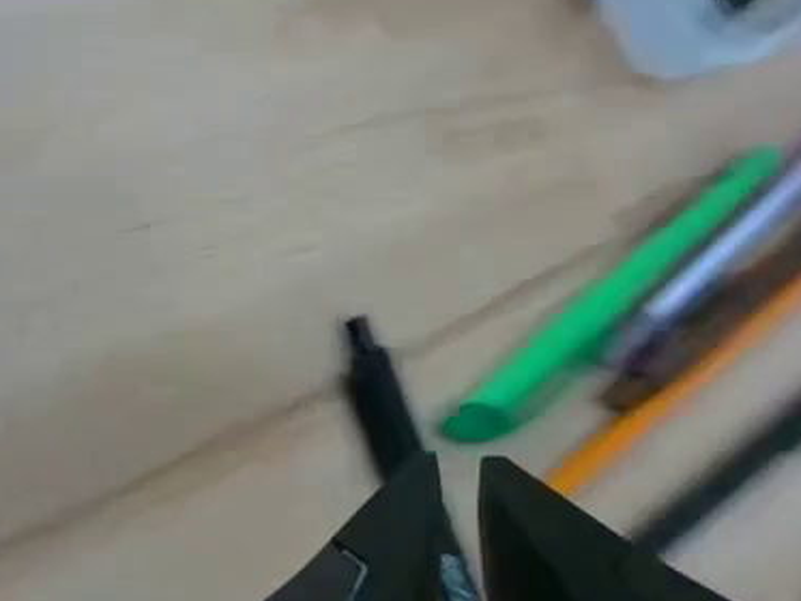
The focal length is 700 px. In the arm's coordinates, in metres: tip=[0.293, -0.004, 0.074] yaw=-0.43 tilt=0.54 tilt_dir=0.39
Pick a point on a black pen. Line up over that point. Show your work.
Black pen: pixel (381, 408)
Going straight down, the gripper lands at: (308, 444)
Error right in the image ≈ 0.018 m
Error up in the image ≈ 0.011 m
Image right, in the arm's axes = (cos(yaw), sin(yaw)) = (cos(-0.43), sin(-0.43)) = (0.909, -0.417)
Image up, in the arm's axes = (-sin(yaw), cos(yaw)) = (0.417, 0.909)
Move = error right × image right + error up × image up = 0.018 × (0.909, -0.417) + 0.011 × (0.417, 0.909) = (0.021, 0.002) m
New position = tip + move = (0.293, -0.004) + (0.021, 0.002) = (0.314, -0.002) m
Distance to move = √(0.021² + 0.002²) = 0.021 m
Lined up before moving (within 0.02 m)? 0.021 ≥ 0.02, so no
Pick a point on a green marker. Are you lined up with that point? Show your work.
Green marker: pixel (617, 292)
Going straight down, the gripper lands at: (308, 444)
Error right in the image ≈ 0.093 m
Error up in the image ≈ 0.046 m
Image right, in the arm's axes = (cos(yaw), sin(yaw)) = (cos(-0.43), sin(-0.43)) = (0.909, -0.417)
Image up, in the arm's axes = (-sin(yaw), cos(yaw)) = (0.417, 0.909)
Move = error right × image right + error up × image up = 0.093 × (0.909, -0.417) + 0.046 × (0.417, 0.909) = (0.104, 0.003) m
New position = tip + move = (0.293, -0.004) + (0.104, 0.003) = (0.397, -0.001) m
Distance to move = √(0.104² + 0.003²) = 0.104 m
Lined up (within 0.02 m)? 0.104 ≥ 0.02, so no
